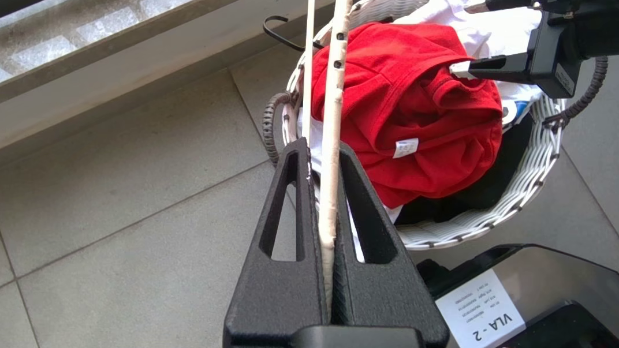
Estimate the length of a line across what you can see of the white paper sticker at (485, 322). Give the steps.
True span ≈ 9.8 cm
Opposite edges: (462, 284), (498, 345)
Span in the image = √((498 - 462)² + (345 - 284)²) = 71 px
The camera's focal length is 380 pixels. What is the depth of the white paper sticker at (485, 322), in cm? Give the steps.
Depth = focal length · true span / span in the image = 380 · 9.8 / 71 = 52.5 cm
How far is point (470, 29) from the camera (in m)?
0.531
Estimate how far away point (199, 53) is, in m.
0.777
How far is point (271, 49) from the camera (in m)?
0.895
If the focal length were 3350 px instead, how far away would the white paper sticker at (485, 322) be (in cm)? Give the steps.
Depth = focal length · true span / span in the image = 3350 · 9.8 / 71 = 462.4 cm
